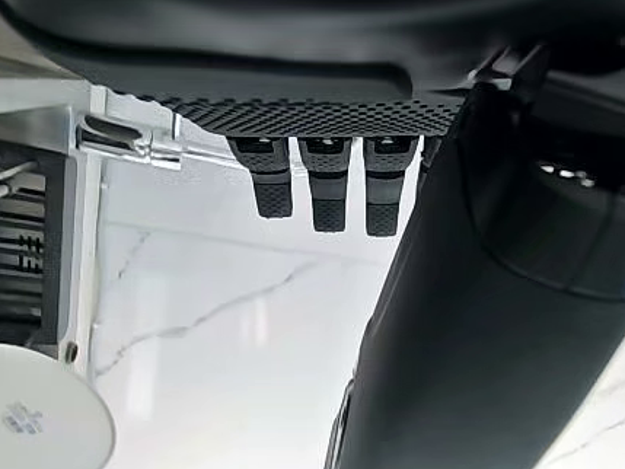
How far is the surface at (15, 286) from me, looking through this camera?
approximately 19.1 inches

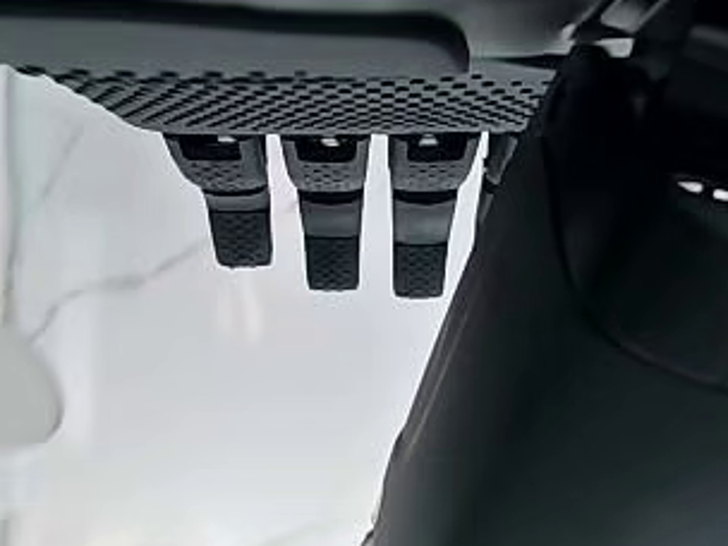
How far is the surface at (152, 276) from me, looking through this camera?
approximately 30.7 inches

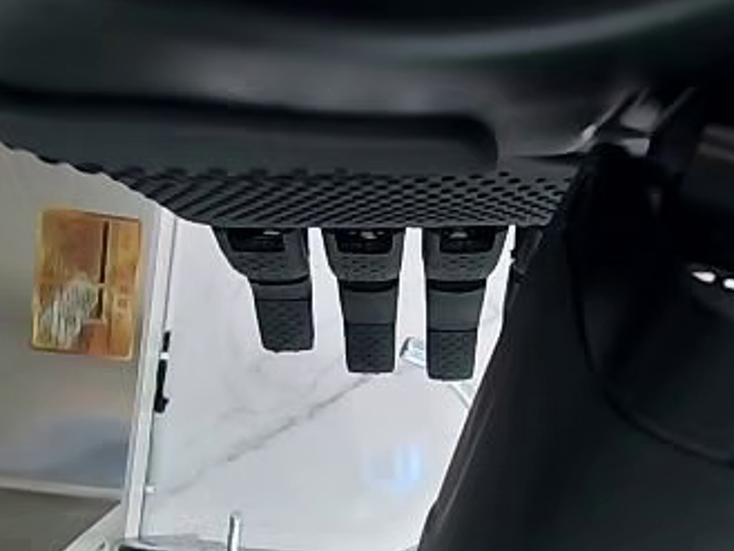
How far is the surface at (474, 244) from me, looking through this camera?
approximately 5.4 inches

